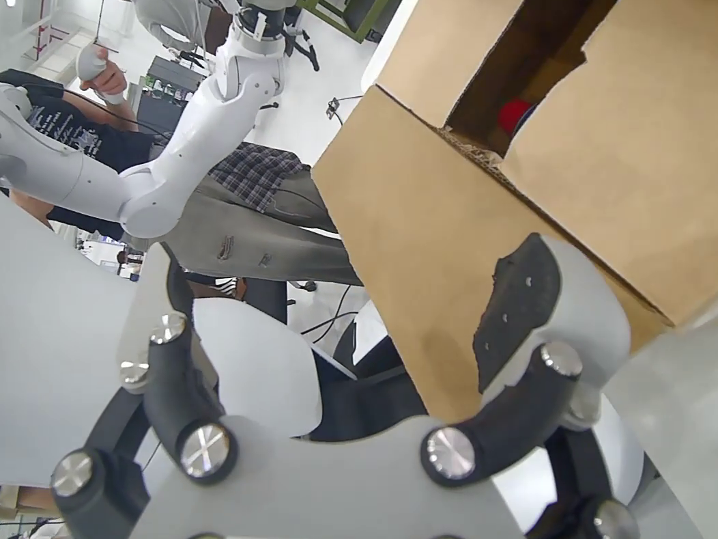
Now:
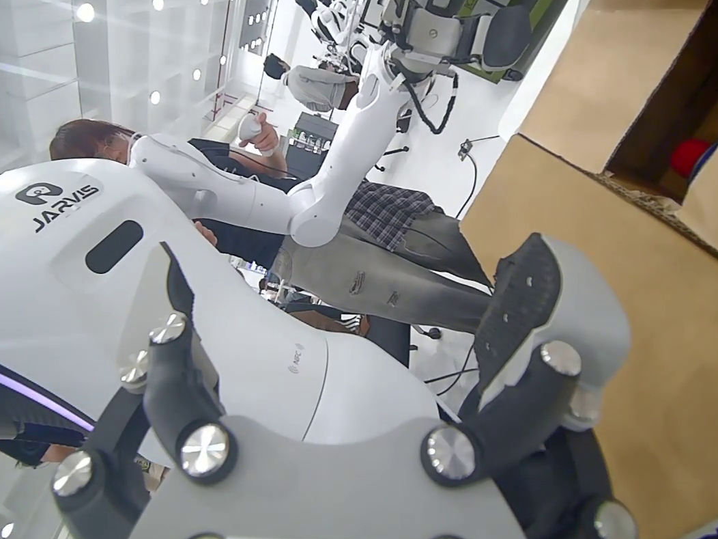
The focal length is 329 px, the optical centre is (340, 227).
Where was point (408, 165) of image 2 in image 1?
[278, 122]
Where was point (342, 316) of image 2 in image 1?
[217, 281]
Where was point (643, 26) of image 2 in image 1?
out of view
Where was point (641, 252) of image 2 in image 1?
[473, 198]
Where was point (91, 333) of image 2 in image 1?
out of view
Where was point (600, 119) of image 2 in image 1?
[443, 73]
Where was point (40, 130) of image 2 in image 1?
out of view
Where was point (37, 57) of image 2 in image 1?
out of view
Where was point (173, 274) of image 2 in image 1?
on the gripper
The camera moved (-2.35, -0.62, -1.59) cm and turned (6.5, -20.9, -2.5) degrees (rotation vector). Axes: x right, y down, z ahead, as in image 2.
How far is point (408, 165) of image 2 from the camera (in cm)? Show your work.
Match in image 1: (278, 122)
Lens distortion: small
With the camera's turn undone = (278, 122) rotated by (-6.5, 20.9, 2.5) degrees = (403, 162)
Parallax in x = 403 - 408 = -5 px, too small to triangulate
Estimated depth ~ 298.3 cm
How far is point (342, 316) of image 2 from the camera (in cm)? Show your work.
Match in image 1: (217, 281)
Lens distortion: small
With the camera's turn undone = (217, 281) rotated by (-6.5, 20.9, 2.5) degrees = (338, 313)
Parallax in x = 338 - 342 = -4 px, too small to triangulate
Estimated depth ~ 153.0 cm
